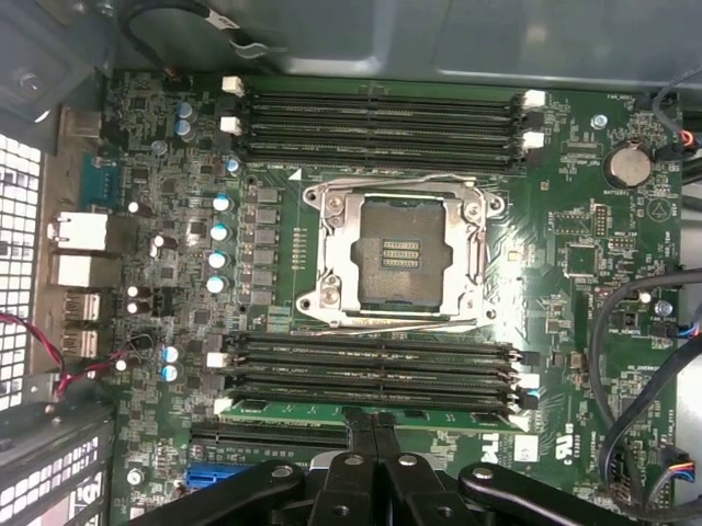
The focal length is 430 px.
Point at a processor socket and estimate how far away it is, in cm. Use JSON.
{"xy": [400, 254], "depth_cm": 22.1}
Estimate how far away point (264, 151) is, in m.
0.225
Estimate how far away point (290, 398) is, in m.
0.220
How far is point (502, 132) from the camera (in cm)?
22.0
